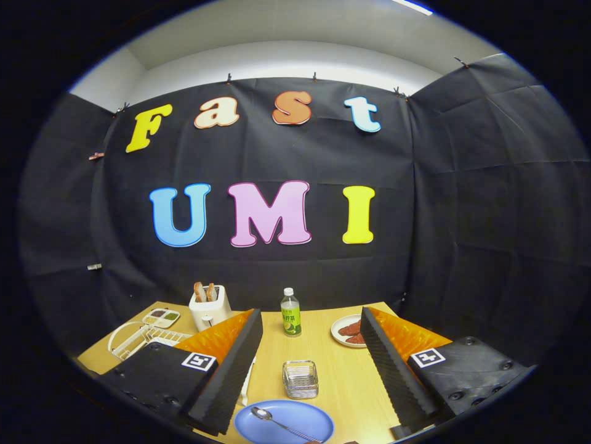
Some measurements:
Pixel (x=315, y=91) lies at roughly 87 centimetres from the camera.
Pixel (x=305, y=160) and pixel (x=394, y=254) sit about 68 centimetres from each other.
A string stretched from pixel (x=368, y=171) to pixel (x=315, y=91) would measure 59 centimetres.
Measured in 3D, the distance from pixel (x=355, y=196) to pixel (x=207, y=260) is 74 centimetres.
From the look of it, pixel (x=368, y=171) is 90 centimetres from the camera.
Pixel (x=207, y=260) has a depth from the camera of 82 centimetres.
